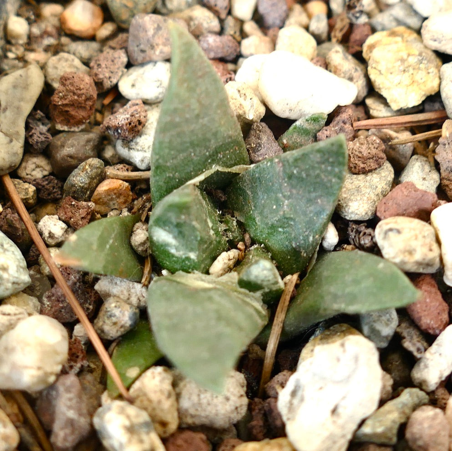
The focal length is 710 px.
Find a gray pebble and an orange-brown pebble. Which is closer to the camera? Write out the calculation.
Gray pebble: pixel (391, 417), depth ~ 9.1 cm
Orange-brown pebble: pixel (111, 195), depth ~ 11.1 cm
Compare the depths: 9.1 < 11.1
Answer: gray pebble
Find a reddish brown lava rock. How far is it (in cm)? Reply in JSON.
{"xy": [429, 306], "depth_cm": 9.8}
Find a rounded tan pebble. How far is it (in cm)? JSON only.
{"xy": [408, 244], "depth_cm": 9.5}
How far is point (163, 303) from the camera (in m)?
0.087
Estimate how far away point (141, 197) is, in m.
0.114
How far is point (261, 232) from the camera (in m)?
0.101
